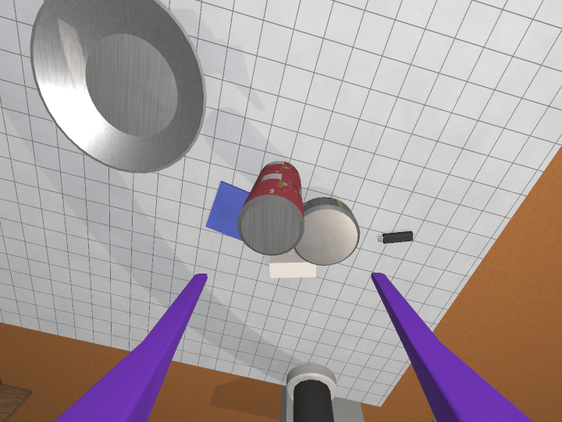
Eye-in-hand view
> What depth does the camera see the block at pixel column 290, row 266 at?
33.8 cm
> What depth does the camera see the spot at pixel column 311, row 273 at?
34.0 cm
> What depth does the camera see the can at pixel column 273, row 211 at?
18.6 cm
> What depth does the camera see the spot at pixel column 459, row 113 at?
27.5 cm
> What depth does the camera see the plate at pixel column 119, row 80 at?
27.6 cm
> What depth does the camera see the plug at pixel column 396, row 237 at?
32.9 cm
